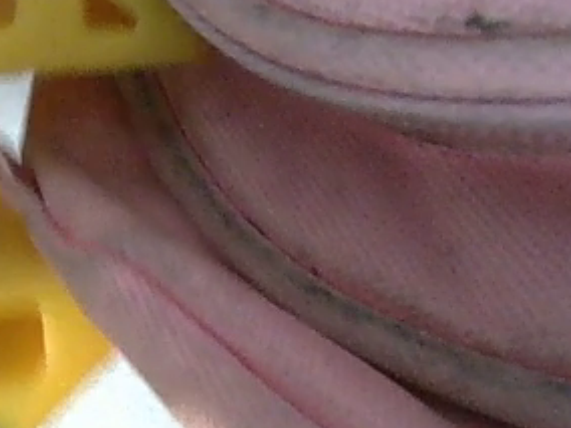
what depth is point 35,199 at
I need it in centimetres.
8.4 centimetres.
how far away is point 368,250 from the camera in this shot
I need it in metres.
0.078 metres.
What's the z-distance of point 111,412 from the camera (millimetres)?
193 millimetres.
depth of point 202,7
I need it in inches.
3.1 inches.
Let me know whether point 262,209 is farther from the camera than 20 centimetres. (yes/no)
No.
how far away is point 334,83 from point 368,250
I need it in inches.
0.6 inches.
